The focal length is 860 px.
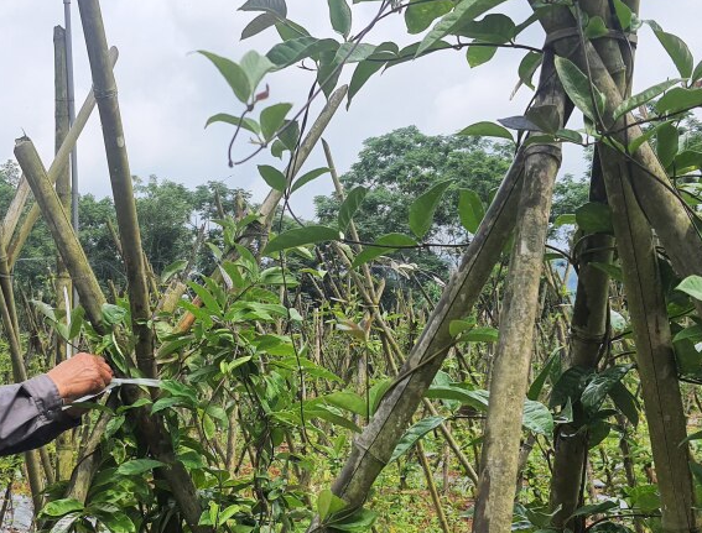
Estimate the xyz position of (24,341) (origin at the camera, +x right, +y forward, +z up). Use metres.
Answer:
(-3.00, 7.76, -0.70)

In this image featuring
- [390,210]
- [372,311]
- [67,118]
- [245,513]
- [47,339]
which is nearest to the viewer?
[245,513]

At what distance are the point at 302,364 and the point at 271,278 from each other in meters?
0.20

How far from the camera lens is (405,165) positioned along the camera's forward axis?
24.3m

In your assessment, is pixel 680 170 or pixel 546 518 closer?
pixel 680 170

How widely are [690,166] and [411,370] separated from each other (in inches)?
14.3

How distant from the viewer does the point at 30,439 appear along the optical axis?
155cm

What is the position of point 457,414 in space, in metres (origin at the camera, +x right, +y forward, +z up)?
(0.14, 1.12, -0.20)

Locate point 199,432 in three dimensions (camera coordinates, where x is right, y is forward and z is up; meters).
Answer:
(-0.28, 1.58, -0.31)

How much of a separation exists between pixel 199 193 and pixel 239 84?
22332mm

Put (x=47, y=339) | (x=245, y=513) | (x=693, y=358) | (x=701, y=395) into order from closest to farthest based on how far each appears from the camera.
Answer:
(x=693, y=358), (x=245, y=513), (x=47, y=339), (x=701, y=395)

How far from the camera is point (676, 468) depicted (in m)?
0.89

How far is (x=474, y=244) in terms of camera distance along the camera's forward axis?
0.98 metres

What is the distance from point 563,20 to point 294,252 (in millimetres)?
1234

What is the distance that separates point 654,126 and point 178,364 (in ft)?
3.09

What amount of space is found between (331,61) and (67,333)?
3.11ft

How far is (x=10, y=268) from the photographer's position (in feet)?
6.32

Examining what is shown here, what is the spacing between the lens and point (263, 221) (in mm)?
1640

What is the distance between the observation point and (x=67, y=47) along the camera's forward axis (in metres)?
2.32

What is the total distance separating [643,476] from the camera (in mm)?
4549

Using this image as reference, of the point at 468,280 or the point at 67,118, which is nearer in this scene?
the point at 468,280

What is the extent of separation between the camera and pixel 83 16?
1.23m

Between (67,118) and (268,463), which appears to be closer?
(268,463)
